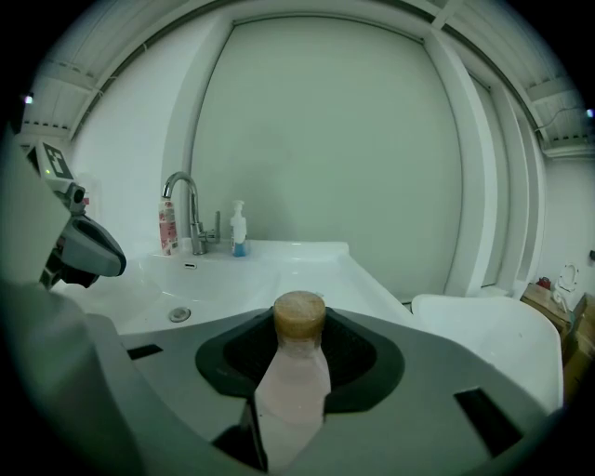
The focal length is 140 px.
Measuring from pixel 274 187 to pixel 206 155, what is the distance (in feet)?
1.324

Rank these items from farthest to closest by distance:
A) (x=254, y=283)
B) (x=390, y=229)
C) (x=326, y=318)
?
(x=390, y=229) > (x=254, y=283) > (x=326, y=318)

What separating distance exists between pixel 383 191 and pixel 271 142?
54.3cm

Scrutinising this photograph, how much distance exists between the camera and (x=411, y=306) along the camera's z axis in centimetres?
39.5

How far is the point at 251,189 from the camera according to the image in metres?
0.584

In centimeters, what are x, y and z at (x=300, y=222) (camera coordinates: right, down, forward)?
(0.9, -6.4, 59.8)

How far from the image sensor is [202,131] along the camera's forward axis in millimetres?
546

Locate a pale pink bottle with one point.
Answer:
(296, 382)

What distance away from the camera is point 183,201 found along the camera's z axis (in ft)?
1.961

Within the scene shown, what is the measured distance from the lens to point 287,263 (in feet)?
1.386

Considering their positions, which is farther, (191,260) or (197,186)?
(197,186)

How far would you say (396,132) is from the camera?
498 mm

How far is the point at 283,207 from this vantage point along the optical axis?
0.591 meters

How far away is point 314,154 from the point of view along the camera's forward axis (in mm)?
544

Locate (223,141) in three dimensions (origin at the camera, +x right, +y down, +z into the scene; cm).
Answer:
(-36.1, -46.1, 55.2)

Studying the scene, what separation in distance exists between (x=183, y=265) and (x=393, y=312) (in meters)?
0.560

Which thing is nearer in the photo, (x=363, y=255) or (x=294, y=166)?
(x=294, y=166)
